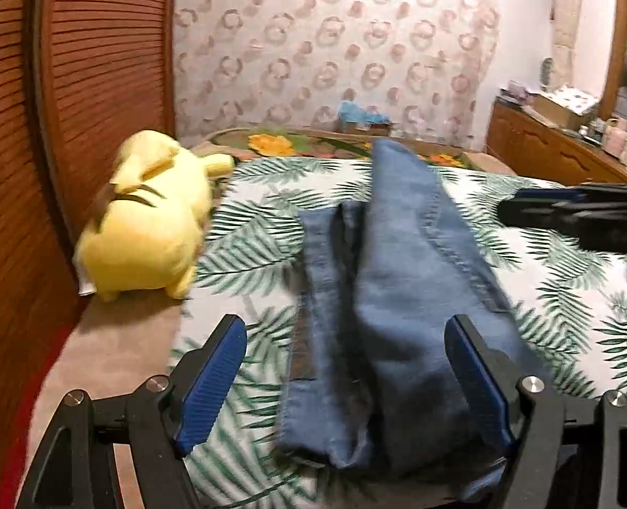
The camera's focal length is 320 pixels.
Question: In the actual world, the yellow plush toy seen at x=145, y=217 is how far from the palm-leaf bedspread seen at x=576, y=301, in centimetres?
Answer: roughly 57.9 cm

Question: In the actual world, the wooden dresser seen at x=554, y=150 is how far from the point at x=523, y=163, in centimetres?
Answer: roughly 27.8 cm

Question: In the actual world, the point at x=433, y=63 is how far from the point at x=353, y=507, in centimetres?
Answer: roughly 218.3 cm

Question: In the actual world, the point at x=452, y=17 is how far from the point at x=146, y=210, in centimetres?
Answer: roughly 209.2 cm

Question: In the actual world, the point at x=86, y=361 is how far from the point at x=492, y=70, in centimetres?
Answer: roughly 246.8 cm

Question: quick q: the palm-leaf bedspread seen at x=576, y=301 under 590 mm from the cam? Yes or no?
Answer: yes

